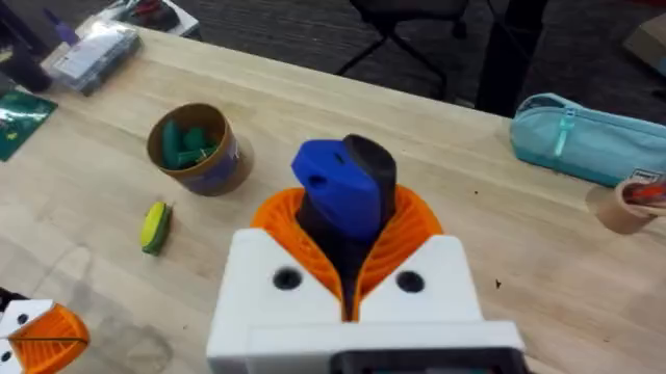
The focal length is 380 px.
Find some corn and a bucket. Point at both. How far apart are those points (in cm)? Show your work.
Corn: at (156, 225), depth ≈ 63.6 cm
Bucket: at (196, 148), depth ≈ 67.8 cm
Gap across the image ≈ 14.4 cm
Depth gap = 67.8 - 63.6 = 4.2 cm
Straight-line distance = √(gap across the image² + depth gap²) = √(14.4² + 4.2²) = 15.0 cm
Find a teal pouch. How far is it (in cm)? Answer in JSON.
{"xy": [583, 135], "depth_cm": 54.4}
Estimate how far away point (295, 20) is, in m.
2.312
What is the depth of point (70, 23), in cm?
272.5
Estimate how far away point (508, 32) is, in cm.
127.6
